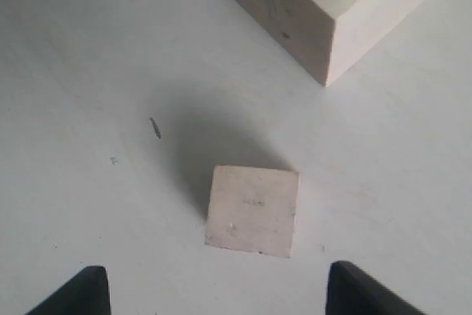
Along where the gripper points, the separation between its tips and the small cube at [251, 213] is 6.3cm.
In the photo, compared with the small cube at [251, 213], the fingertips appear lower.
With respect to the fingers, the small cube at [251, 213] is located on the right.
